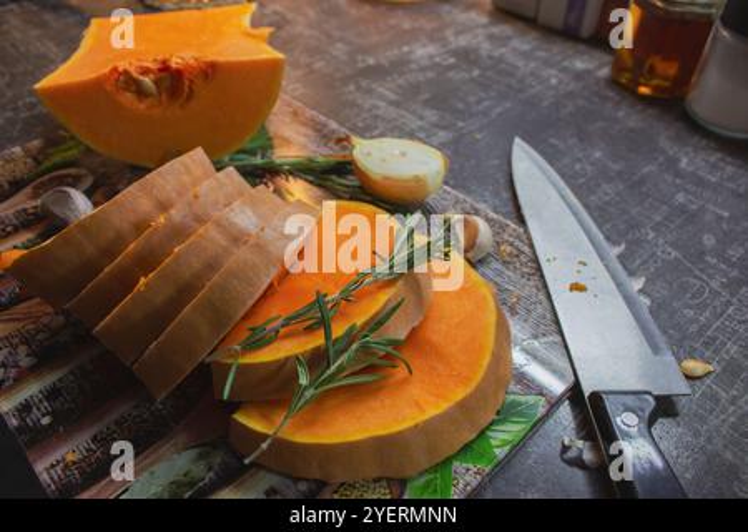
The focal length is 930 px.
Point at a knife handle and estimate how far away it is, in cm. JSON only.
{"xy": [632, 446], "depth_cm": 45.8}
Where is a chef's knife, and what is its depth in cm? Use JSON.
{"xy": [602, 328], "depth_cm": 52.7}
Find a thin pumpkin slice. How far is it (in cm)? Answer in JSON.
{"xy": [399, 399], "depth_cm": 45.8}
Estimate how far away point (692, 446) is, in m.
0.497
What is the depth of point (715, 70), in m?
0.720
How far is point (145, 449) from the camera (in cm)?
47.4
